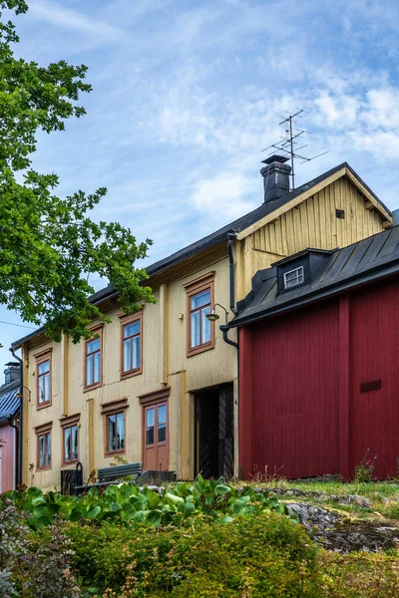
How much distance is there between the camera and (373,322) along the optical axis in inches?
741

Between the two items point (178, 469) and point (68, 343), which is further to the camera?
point (68, 343)

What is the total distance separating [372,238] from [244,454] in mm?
5865

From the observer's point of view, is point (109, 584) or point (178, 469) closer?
point (109, 584)

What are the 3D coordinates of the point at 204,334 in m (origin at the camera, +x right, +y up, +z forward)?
(0.14, -0.92, 24.00)

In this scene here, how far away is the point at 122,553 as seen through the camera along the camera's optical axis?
717cm

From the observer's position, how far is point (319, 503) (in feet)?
36.0

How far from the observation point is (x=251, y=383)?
2209 cm

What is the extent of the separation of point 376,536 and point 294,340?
38.3 feet

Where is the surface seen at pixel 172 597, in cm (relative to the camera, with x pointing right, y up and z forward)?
(-20, -213, 658)

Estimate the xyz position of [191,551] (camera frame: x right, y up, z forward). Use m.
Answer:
(-0.06, -1.91, 6.96)

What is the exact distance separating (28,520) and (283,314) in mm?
13503

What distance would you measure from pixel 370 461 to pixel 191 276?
336 inches

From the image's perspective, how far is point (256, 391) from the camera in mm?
21953

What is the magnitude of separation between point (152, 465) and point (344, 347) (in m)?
8.41

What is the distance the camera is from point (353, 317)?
1920 centimetres

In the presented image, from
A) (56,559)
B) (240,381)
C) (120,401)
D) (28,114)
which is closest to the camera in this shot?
(56,559)

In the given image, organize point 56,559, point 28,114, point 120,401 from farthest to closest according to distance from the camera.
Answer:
point 120,401, point 28,114, point 56,559

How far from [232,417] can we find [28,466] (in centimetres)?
1389

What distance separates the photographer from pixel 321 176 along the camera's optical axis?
2464 centimetres

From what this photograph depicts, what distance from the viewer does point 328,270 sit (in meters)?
20.7

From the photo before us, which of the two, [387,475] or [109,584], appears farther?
[387,475]

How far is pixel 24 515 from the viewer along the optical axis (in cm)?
773
